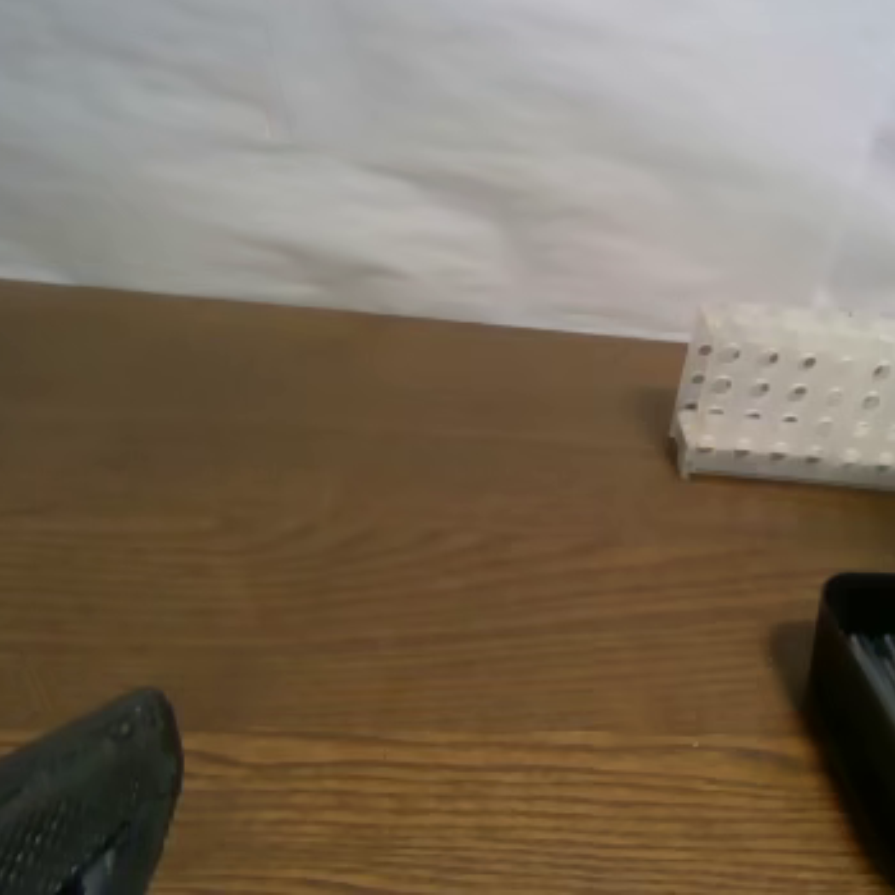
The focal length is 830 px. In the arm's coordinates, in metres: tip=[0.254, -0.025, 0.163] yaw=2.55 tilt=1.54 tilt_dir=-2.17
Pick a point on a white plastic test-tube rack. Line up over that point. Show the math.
White plastic test-tube rack: at (834, 397)
Where the gripper would land: below the picture
Error right in the picture ≈ 0.148 m
Error up in the picture ≈ 0.380 m
Picture right, in the arm's axes = (cos(yaw), sin(yaw)) = (cos(2.55), sin(2.55)) = (-0.830, 0.558)
Picture up, in the arm's axes = (-sin(yaw), cos(yaw)) = (-0.558, -0.830)
Move = error right × picture right + error up × picture up = 0.148 × (-0.830, 0.558) + 0.380 × (-0.558, -0.830) = (-0.335, -0.233) m
New position = tip + move = (0.254, -0.025) + (-0.335, -0.233) = (-0.081, -0.258) m
Distance to move = √((-0.335)² + (-0.233)²) = 0.408 m
Lined up to begin with (within 0.02 m)? 0.408 ≥ 0.02, so no
